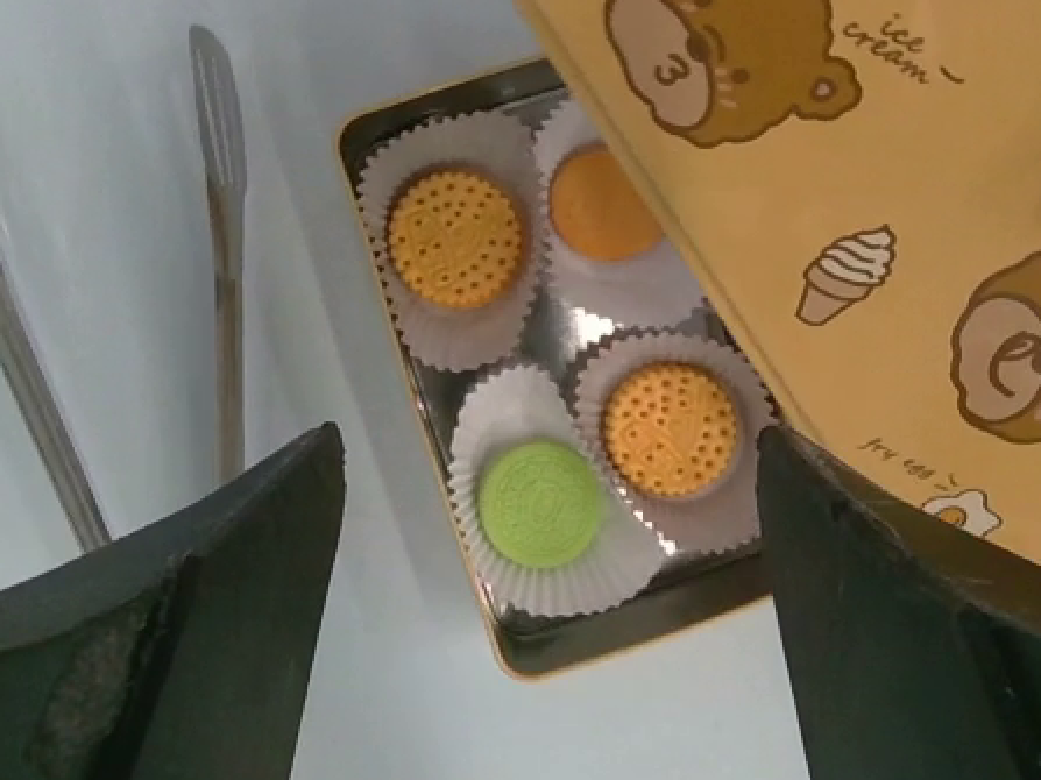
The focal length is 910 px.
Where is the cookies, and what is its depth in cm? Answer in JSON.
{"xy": [457, 234], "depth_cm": 32.3}
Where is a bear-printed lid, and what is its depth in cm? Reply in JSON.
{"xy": [900, 126], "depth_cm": 15.1}
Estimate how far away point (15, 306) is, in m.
0.32
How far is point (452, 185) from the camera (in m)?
0.32
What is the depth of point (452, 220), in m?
0.32
